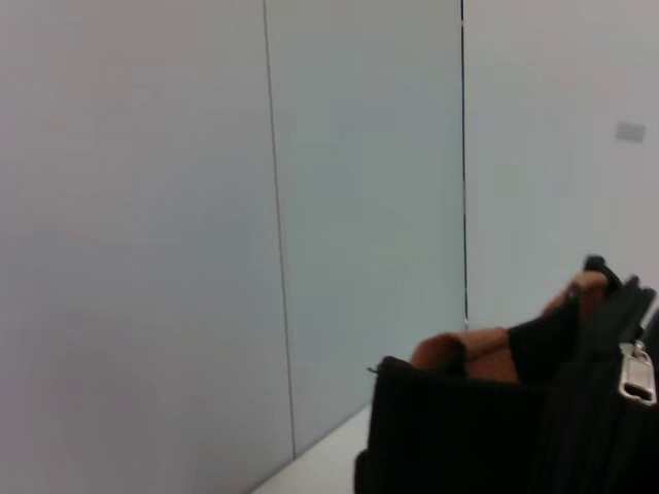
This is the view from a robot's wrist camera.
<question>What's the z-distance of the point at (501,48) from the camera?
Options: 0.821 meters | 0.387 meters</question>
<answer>0.821 meters</answer>
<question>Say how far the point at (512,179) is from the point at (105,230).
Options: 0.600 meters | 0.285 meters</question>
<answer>0.600 meters</answer>
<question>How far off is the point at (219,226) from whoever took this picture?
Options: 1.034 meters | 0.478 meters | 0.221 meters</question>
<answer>0.478 meters</answer>
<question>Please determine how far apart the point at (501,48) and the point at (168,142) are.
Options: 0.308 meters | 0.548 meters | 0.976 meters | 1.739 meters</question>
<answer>0.548 meters</answer>
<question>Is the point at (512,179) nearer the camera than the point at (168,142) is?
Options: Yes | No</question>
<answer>No</answer>
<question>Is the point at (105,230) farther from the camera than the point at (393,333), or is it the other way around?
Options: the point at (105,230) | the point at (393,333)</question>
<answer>the point at (393,333)</answer>
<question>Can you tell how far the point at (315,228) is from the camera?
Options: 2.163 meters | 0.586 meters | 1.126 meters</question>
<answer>0.586 meters</answer>
